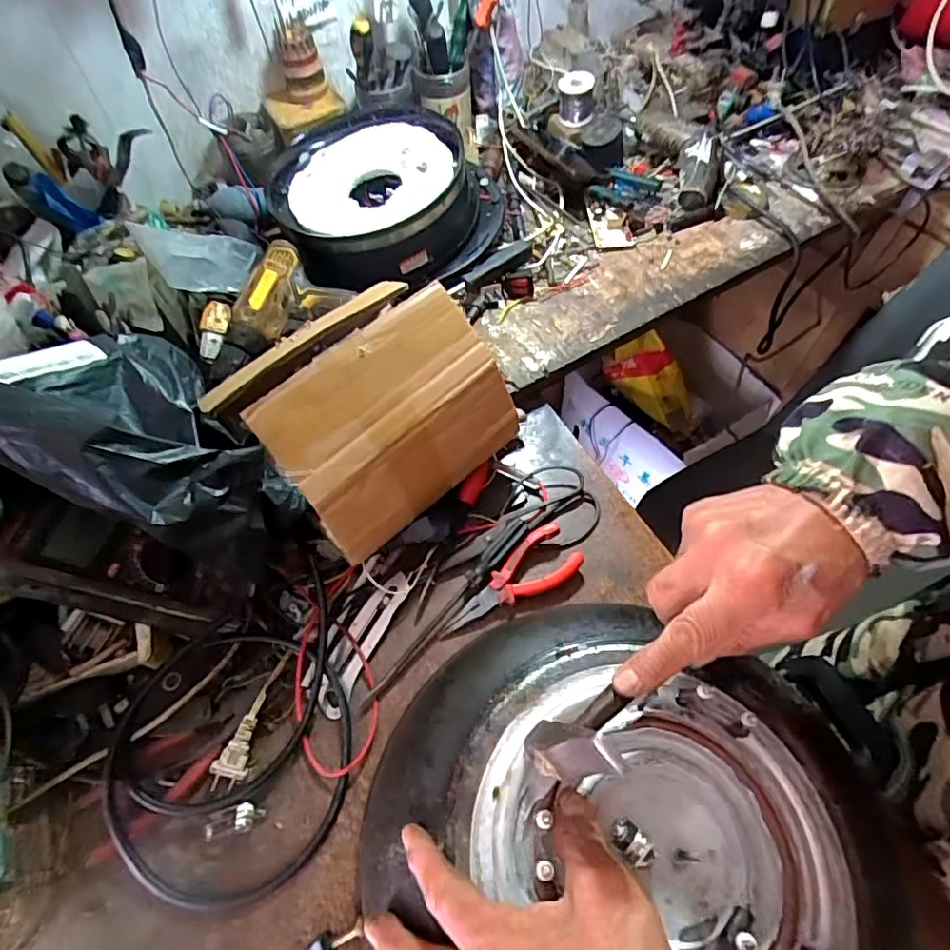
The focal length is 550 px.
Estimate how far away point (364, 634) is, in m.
0.481
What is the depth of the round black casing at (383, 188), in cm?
69.2
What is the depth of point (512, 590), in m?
0.498
